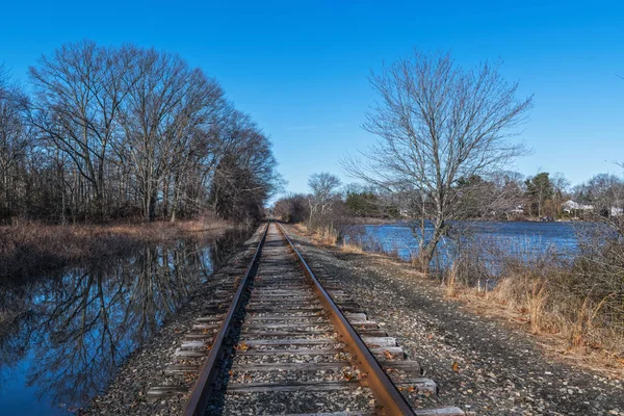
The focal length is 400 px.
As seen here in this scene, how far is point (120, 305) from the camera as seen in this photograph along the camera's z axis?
29.0 ft

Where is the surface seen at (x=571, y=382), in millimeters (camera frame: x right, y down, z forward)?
(2721, 1827, 4211)

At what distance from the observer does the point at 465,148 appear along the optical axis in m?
12.7

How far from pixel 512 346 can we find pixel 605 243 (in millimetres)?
3129

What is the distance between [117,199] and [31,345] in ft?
134

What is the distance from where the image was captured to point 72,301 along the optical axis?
934 cm

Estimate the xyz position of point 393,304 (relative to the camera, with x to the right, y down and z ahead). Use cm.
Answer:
(162, 190, 795)

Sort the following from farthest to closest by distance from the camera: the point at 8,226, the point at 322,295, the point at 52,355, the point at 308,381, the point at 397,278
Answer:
the point at 8,226, the point at 397,278, the point at 322,295, the point at 52,355, the point at 308,381

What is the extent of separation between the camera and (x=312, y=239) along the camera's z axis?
92.0ft

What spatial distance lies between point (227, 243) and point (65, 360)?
19.4m

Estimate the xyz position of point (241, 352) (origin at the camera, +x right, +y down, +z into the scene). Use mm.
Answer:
(-862, 1770, 4934)

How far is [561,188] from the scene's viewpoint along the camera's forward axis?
1775cm

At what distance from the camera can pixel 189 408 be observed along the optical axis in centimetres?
325

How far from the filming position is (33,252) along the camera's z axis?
517 inches

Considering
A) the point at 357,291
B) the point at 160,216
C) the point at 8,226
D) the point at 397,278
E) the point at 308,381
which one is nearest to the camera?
the point at 308,381

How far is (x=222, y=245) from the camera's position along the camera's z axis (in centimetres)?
2355

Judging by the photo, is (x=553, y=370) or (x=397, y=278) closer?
(x=553, y=370)

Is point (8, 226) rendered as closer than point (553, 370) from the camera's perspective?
No

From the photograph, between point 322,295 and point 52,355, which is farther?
point 322,295

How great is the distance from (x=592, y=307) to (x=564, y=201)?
908 centimetres

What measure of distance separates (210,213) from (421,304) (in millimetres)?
36797

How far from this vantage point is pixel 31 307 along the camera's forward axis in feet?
28.1

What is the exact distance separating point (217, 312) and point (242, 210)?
4833 centimetres
